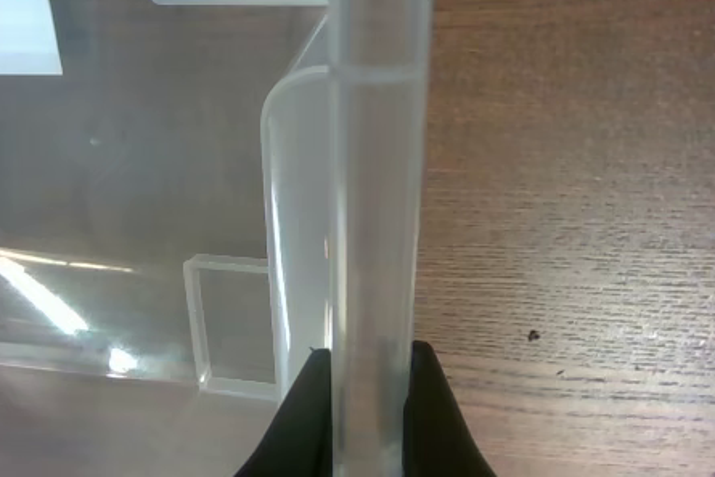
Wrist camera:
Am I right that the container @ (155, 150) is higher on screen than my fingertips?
Yes.
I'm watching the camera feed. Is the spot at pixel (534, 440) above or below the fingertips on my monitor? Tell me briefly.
The spot at pixel (534, 440) appears below the fingertips in the shot.
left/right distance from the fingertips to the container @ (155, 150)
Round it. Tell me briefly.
8 centimeters left to line up with the container @ (155, 150).
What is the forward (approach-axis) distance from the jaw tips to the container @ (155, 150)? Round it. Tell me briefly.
Approx. 12 centimeters.
